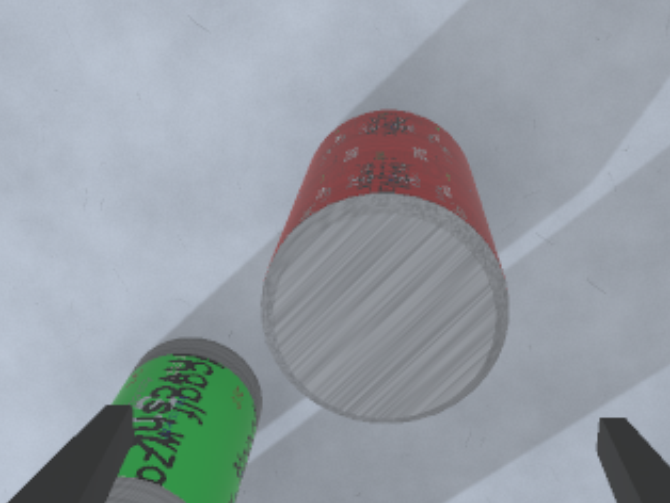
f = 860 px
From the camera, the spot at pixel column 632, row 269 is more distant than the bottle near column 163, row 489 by 6.7 centimeters.
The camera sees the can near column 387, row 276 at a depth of 22.1 centimeters.
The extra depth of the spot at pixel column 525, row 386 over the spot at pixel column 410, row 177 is 13.1 centimeters.
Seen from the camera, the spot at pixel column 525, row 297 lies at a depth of 35.1 centimeters.
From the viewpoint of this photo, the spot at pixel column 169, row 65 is 32.8 centimeters away.
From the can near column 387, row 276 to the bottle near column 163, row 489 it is 11.0 centimeters.
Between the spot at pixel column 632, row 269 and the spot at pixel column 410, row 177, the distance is 15.1 centimeters.
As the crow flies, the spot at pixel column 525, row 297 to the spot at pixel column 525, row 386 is 4.1 centimeters.
